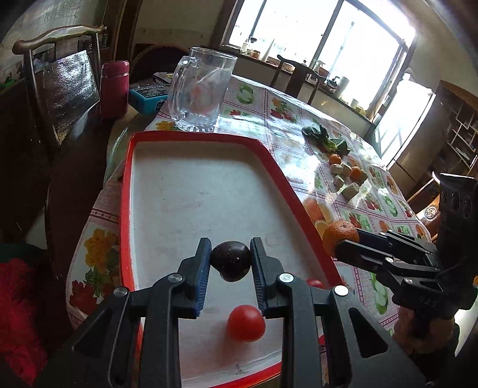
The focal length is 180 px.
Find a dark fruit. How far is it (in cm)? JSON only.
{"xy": [231, 260], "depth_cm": 10.9}
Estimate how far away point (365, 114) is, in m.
1.465
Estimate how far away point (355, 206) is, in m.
0.329
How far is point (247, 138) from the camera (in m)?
0.295
